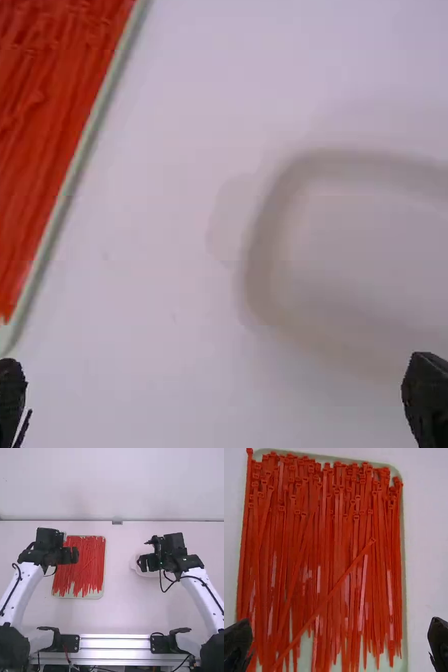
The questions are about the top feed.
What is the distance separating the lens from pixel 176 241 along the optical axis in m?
0.31

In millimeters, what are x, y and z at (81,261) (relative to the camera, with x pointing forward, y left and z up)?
(324, 117, -31)

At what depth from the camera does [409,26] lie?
30.2 cm

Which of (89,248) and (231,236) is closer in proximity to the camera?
(231,236)

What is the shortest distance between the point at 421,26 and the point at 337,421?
28.9cm

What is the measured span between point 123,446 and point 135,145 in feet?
0.77

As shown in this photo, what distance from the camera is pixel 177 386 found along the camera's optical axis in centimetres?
28.9

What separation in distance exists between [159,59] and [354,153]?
7.21 inches

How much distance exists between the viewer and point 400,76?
297 mm

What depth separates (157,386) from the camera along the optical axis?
29.2 centimetres

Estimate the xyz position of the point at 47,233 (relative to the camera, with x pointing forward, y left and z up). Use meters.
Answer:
(0.325, 0.147, -0.008)

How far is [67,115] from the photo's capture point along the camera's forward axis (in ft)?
1.12

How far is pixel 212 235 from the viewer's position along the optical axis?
304mm

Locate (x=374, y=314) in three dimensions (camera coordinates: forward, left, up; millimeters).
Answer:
(268, -101, -61)

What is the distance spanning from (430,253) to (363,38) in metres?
0.17

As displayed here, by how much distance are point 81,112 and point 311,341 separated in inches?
10.31

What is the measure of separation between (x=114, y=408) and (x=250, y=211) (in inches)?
7.16

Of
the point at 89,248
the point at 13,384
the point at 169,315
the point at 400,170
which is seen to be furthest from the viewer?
the point at 89,248

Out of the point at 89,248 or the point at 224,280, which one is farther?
the point at 89,248

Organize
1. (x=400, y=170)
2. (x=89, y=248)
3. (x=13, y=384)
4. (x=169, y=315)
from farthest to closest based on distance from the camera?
(x=89, y=248), (x=169, y=315), (x=400, y=170), (x=13, y=384)

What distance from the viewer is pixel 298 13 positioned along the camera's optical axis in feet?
1.06

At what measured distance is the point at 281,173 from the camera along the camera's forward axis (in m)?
0.30

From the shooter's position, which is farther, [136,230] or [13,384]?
[136,230]
